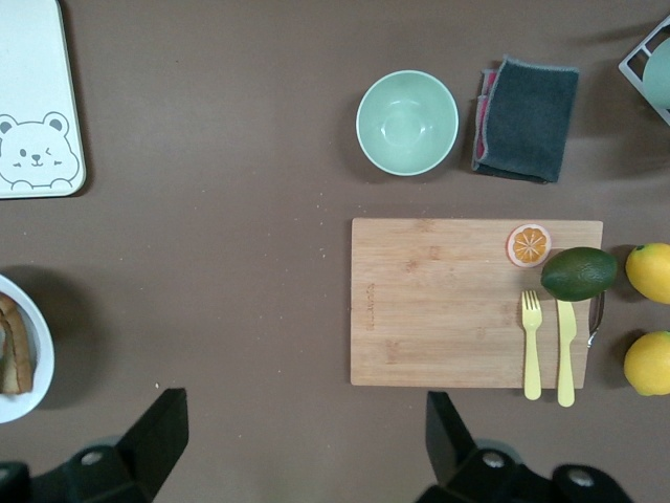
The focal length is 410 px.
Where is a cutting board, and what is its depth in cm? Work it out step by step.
Pixel: (451, 304)
Edge pixels: (475, 387), (476, 219)
Size in pixels = sqrt((476 - 475)^2 + (387 - 219)^2) = 168 px
Real size: about 23.7 cm
Depth = focal length * real size / size in pixels = 410 * 23.7 / 168 = 57.8 cm
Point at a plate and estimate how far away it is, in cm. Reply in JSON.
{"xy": [27, 397], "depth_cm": 55.1}
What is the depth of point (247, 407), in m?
0.606
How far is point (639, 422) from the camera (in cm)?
58.1
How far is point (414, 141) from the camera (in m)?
0.516
